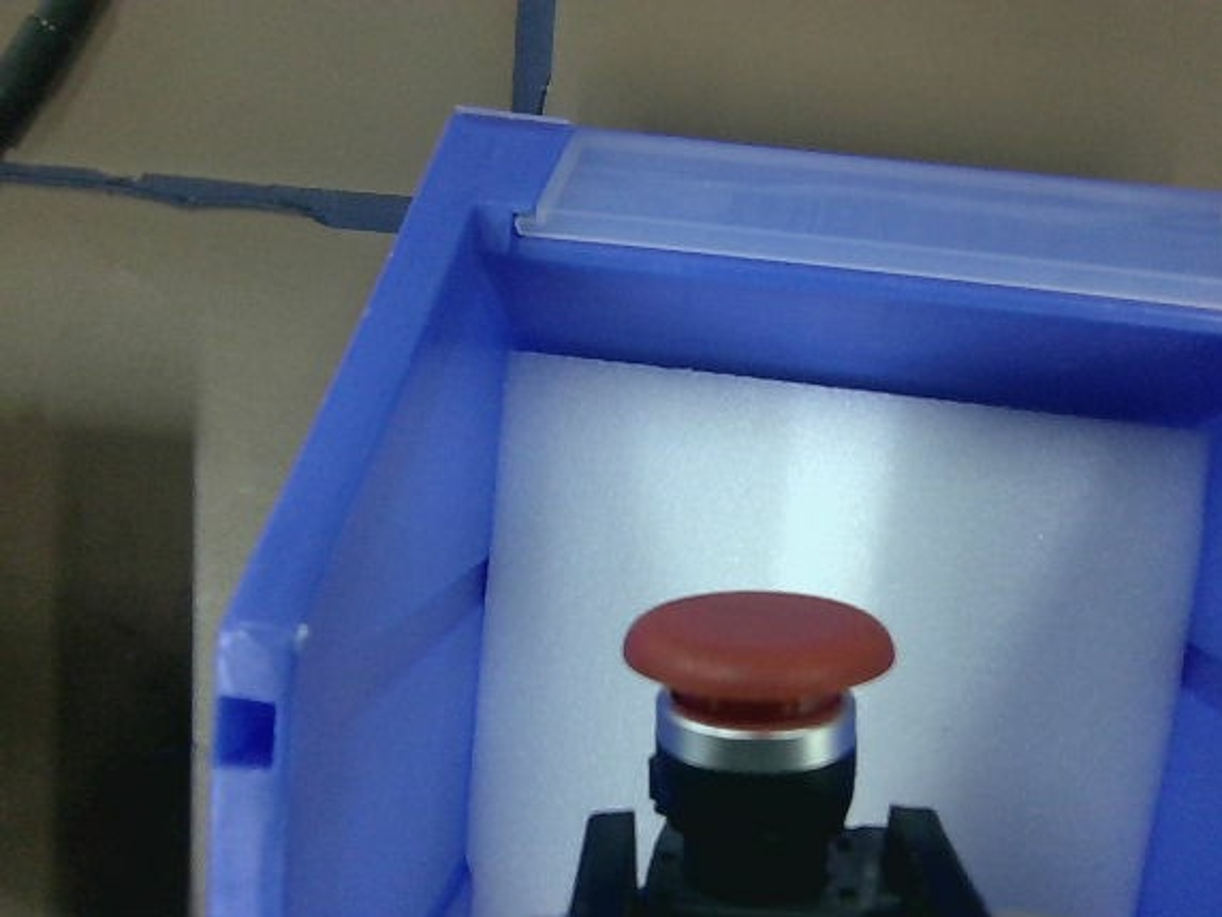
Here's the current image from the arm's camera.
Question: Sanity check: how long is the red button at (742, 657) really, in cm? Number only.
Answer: 3.8

